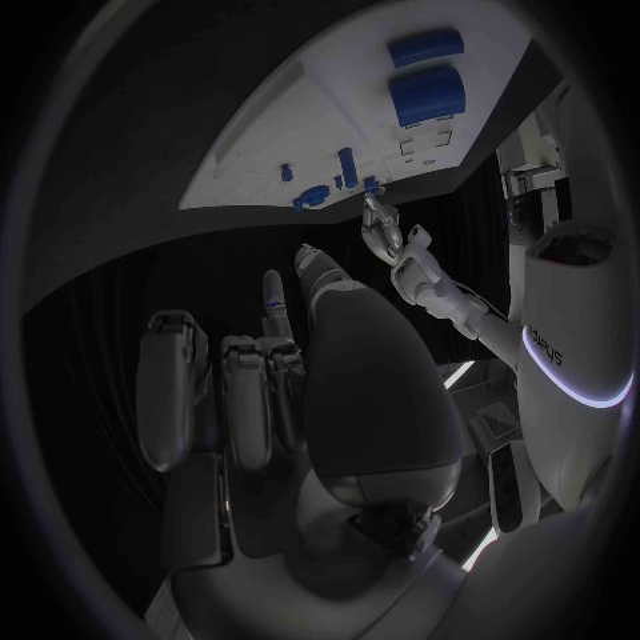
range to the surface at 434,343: 120 centimeters
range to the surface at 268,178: 22 centimeters
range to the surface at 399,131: 15 centimeters
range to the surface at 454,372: 153 centimeters
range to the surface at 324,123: 13 centimeters
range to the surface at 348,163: 18 centimeters
